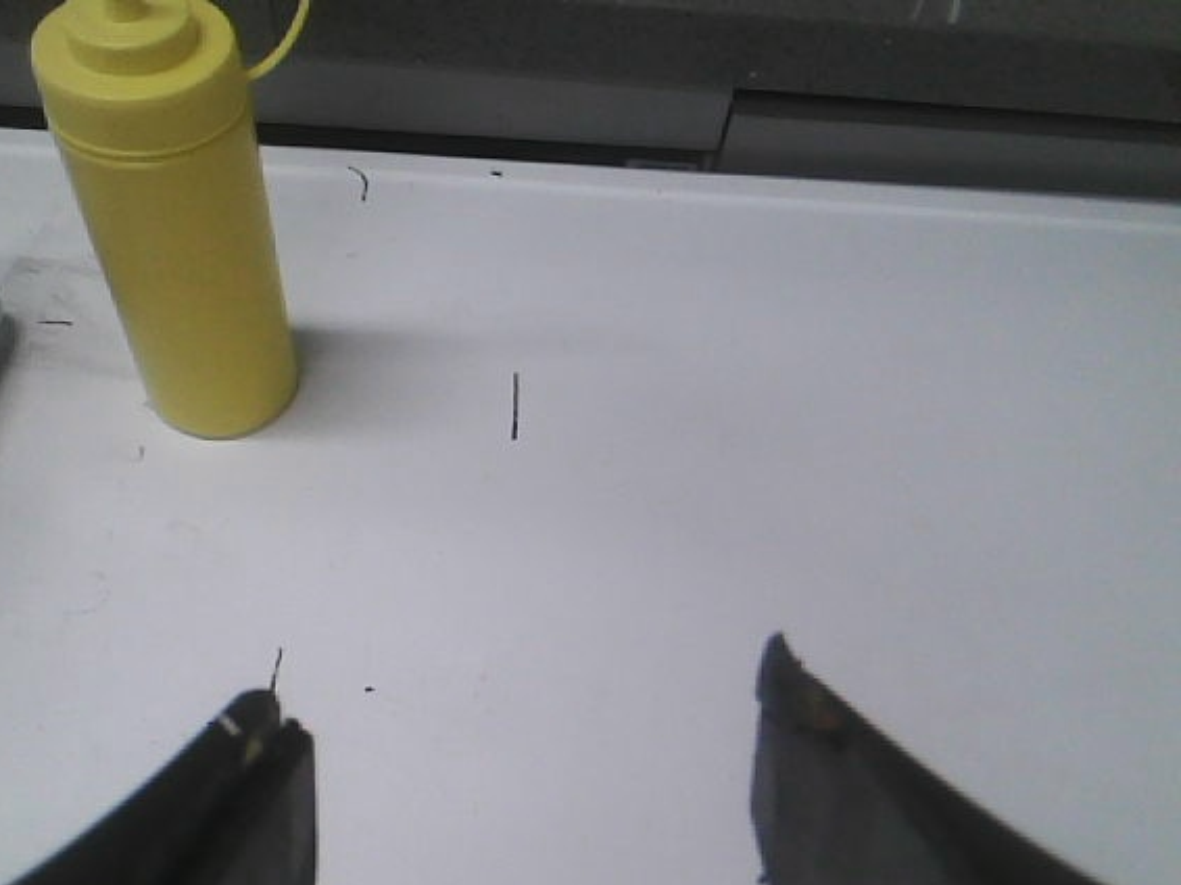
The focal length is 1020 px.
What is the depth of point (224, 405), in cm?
41.2
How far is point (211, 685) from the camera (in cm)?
36.8
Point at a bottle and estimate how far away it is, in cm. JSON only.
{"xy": [140, 78], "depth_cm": 30.2}
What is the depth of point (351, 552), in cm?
40.3
